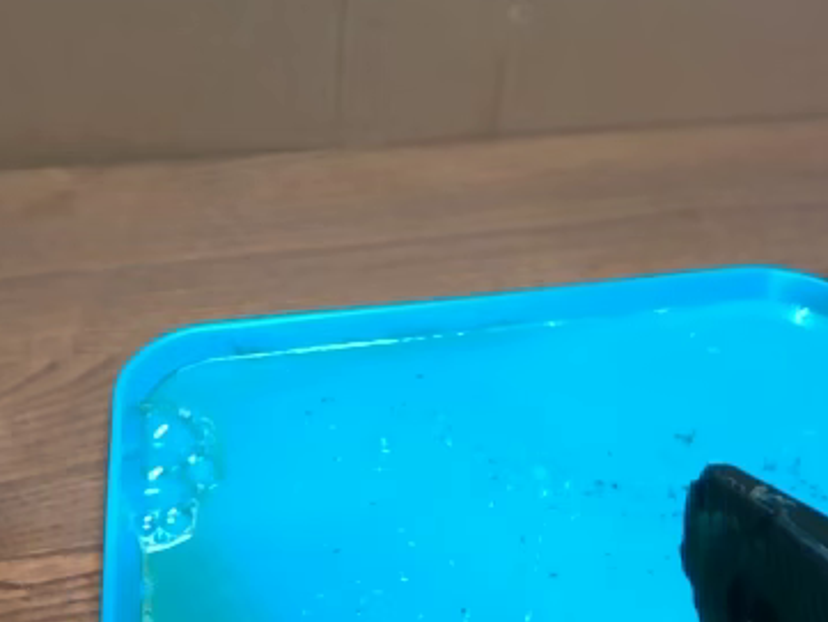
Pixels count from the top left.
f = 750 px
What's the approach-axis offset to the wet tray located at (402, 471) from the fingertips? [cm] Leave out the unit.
17.3
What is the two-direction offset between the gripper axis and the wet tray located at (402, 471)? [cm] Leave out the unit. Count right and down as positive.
[+3.3, +16.2]
